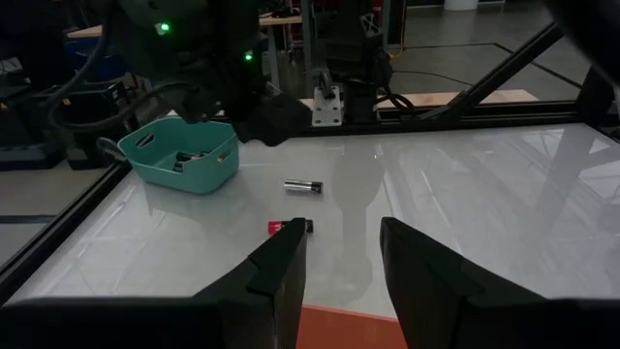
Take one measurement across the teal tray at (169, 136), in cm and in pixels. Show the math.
Physical size ≈ 17.9 cm
Edges: (118, 146), (238, 162)
Apparent size = sqrt((238 - 118)^2 + (162 - 146)^2) = 121 px
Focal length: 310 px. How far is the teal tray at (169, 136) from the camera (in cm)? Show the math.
Distance from the camera = focal length * physical size / apparent size = 310 * 17.9 / 121 = 45.9 cm
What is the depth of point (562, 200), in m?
0.355
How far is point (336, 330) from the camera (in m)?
0.200
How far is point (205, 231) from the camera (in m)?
0.355
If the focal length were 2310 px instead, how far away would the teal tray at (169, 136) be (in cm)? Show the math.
Distance from the camera = focal length * physical size / apparent size = 2310 * 17.9 / 121 = 341.7 cm
